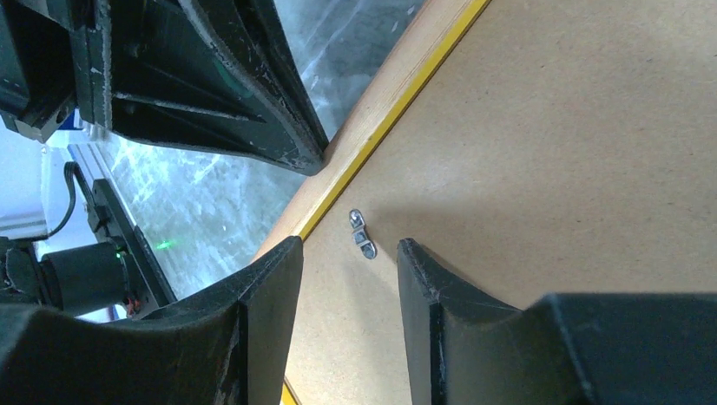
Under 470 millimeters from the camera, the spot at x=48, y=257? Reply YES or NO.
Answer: YES
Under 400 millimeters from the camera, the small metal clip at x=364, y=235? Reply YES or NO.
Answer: YES
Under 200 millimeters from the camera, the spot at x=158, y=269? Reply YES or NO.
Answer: NO
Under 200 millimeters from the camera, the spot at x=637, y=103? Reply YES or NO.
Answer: YES
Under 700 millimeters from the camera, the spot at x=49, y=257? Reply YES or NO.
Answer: YES
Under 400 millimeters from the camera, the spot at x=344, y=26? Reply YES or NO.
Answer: YES
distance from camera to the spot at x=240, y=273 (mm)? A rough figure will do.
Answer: 103 millimeters
